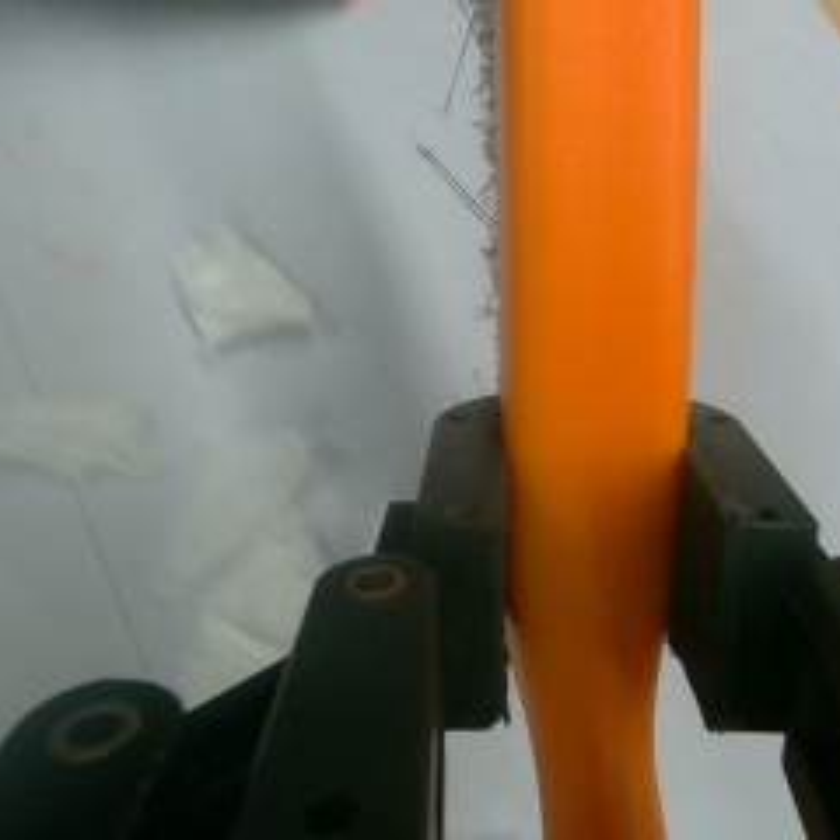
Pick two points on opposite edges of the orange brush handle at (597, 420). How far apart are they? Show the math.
True span ~ 2.1 cm
Endpoints: (505, 420), (684, 420)
Span in the image = 684 - 505 = 179 px
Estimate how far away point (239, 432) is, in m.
0.204
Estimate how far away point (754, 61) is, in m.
0.277
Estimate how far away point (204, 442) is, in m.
0.202
